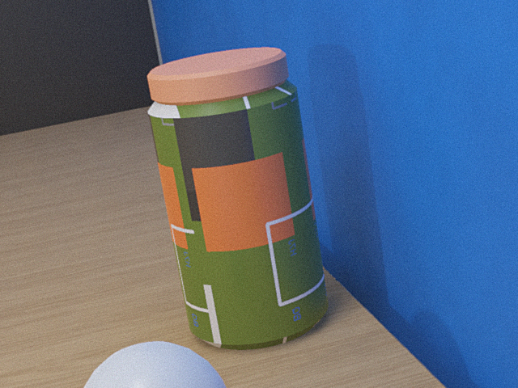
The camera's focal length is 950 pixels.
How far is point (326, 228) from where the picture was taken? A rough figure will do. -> 25 inches.
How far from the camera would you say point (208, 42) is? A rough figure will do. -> 35 inches.
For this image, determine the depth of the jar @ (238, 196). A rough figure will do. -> 18 inches.
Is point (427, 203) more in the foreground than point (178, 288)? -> Yes.
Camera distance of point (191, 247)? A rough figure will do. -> 19 inches.
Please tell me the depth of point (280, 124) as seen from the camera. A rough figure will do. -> 18 inches.
